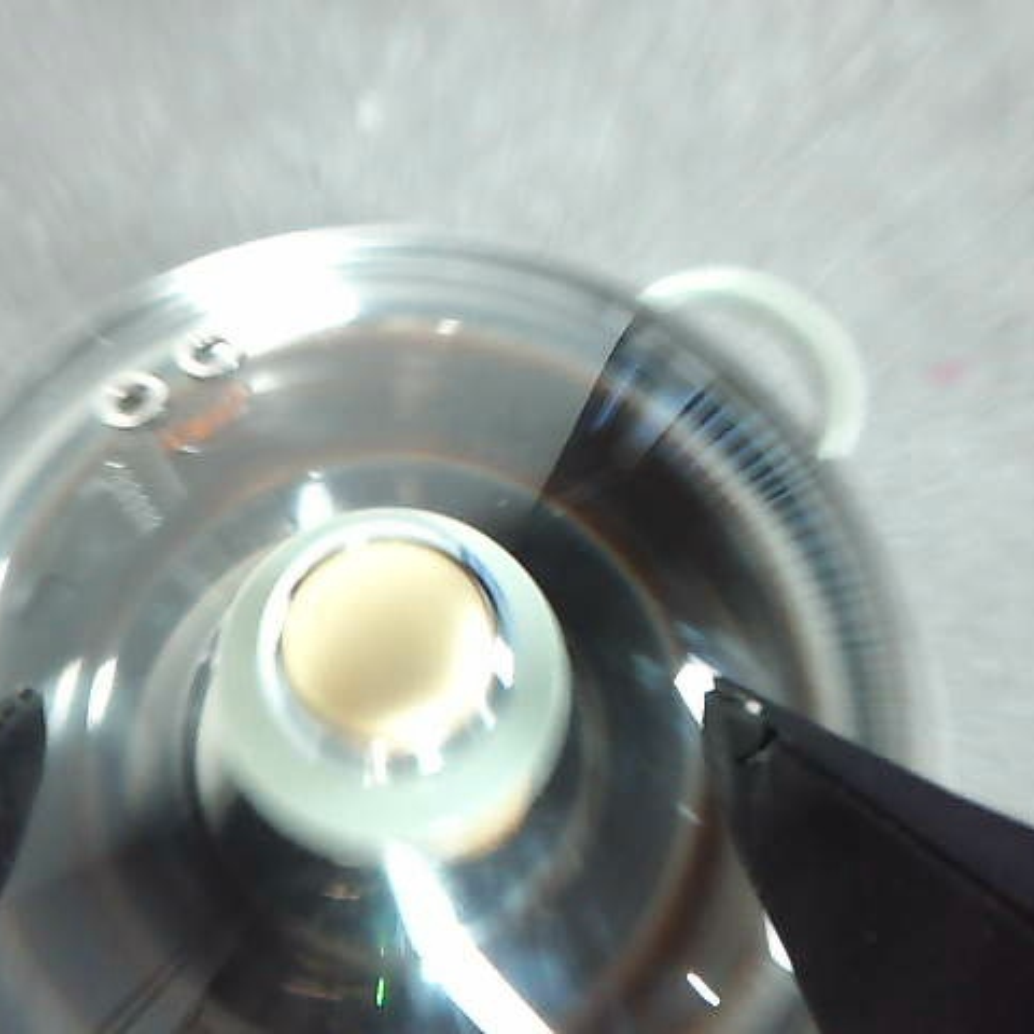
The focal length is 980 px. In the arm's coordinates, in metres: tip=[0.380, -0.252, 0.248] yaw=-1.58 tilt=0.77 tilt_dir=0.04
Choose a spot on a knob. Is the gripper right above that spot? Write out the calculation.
Knob: at (382, 688)
Where the gripper would land: (389, 771)
Gap right in the image ≈ -0.001 m
Gap up in the image ≈ 0.013 m
Image right, in the arm's axes = (cos(yaw), sin(yaw)) = (cos(-1.58), sin(-1.58)) = (-0.009, -1.000)
Image up, in the arm's axes = (-sin(yaw), cos(yaw)) = (1.000, -0.009)
Move = gap right × image right + gap up × image up = -0.001 × (-0.009, -1.000) + 0.013 × (1.000, -0.009) = (0.013, 0.001) m
Goal = tip + move = (0.380, -0.252) + (0.013, 0.001) = (0.393, -0.251) m
Distance to move = √(0.013² + 0.001²) = 0.013 m
Lined up (within 0.02 m)? 0.013 < 0.02, so yes
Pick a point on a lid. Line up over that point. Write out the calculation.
Lid: at (57, 537)
Where the gripper would land: (389, 771)
Gap right in the image ≈ -0.089 m
Gap up in the image ≈ 0.069 m
Image right, in the arm's axes = (cos(yaw), sin(yaw)) = (cos(-1.58), sin(-1.58)) = (-0.009, -1.000)
Image up, in the arm's axes = (-sin(yaw), cos(yaw)) = (1.000, -0.009)
Move = gap right × image right + gap up × image up = -0.089 × (-0.009, -1.000) + 0.069 × (1.000, -0.009) = (0.070, 0.088) m
Goal = tip + move = (0.380, -0.252) + (0.070, 0.088) = (0.450, -0.164) m
Distance to move = √(0.070² + 0.088²) = 0.112 m
Lined up already (within 0.02 m)? 0.112 ≥ 0.02, so no
